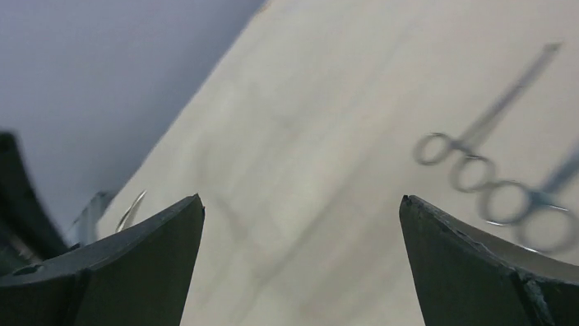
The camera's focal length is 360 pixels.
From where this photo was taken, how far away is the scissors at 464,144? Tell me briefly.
About 25.6 cm.

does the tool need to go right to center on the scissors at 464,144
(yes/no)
yes

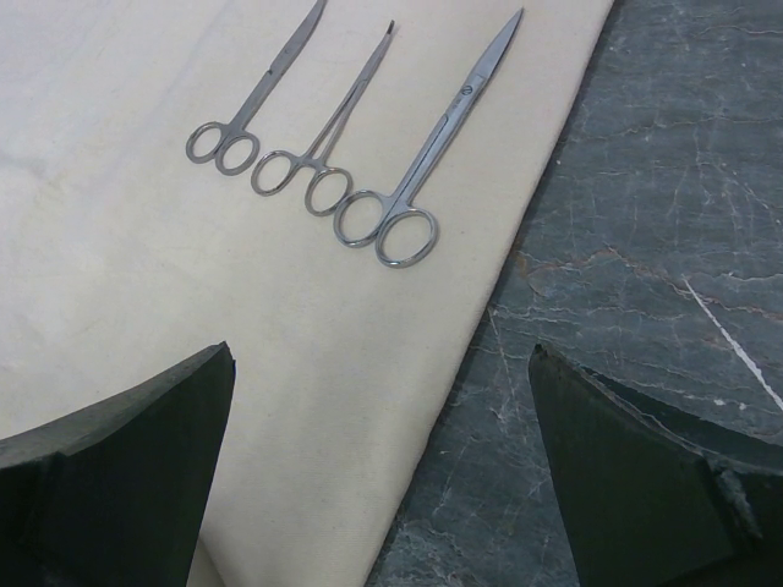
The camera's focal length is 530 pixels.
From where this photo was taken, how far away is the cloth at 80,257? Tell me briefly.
About 30.8 cm.

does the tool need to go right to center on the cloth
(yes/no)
no

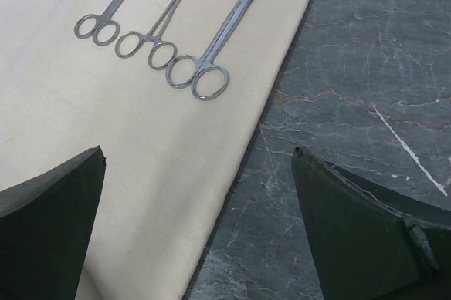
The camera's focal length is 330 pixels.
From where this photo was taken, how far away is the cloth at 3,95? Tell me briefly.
About 31.7 cm.

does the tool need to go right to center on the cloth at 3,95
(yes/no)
no

